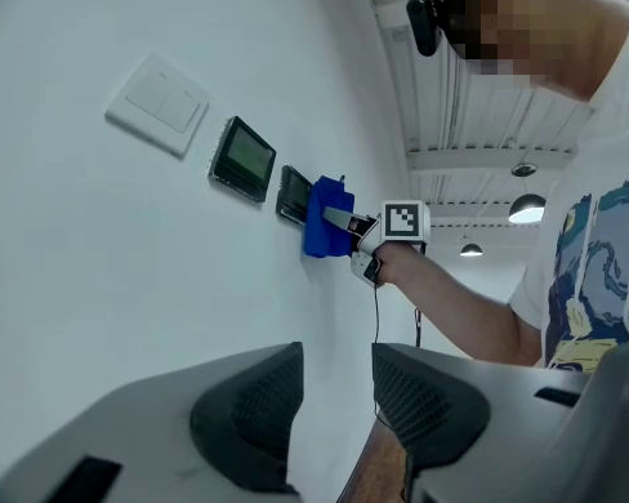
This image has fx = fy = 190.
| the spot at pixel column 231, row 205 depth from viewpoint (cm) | 23.2 |
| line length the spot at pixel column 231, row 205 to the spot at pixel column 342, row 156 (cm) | 39.2 |
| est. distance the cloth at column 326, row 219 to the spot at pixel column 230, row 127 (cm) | 23.1 |
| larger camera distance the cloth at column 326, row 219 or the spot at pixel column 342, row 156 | spot at pixel column 342, row 156 |
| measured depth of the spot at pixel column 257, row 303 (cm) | 26.3 |
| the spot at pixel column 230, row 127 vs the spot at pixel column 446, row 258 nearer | spot at pixel column 230, row 127 |
